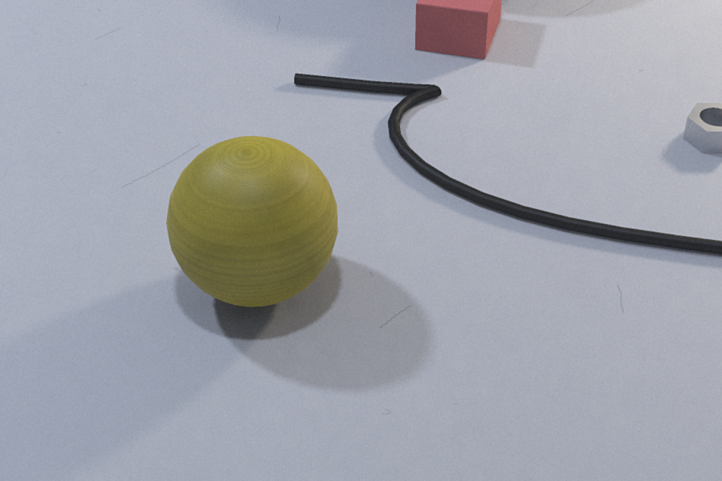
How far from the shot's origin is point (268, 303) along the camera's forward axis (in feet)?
1.643

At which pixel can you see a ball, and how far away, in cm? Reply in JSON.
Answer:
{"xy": [252, 221], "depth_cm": 47.3}

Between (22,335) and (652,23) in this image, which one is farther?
(652,23)

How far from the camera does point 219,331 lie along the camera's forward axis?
51.1 cm

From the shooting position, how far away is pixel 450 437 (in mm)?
465

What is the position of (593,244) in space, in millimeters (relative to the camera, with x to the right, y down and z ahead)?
(108, 2, 552)

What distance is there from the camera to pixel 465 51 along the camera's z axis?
675 millimetres

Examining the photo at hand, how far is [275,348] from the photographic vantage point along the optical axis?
0.503 meters

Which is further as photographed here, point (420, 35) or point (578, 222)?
point (420, 35)

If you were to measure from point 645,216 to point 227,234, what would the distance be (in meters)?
0.211

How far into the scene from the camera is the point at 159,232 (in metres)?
0.562

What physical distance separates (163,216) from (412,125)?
14.3 cm

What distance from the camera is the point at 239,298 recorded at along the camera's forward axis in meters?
0.494

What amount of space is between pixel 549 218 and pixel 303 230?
0.446 feet

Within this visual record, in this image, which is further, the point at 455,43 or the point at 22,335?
the point at 455,43

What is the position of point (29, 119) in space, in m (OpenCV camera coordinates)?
(-0.177, -0.065, 0.634)

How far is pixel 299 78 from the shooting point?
0.653m

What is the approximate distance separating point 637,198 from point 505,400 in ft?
0.495
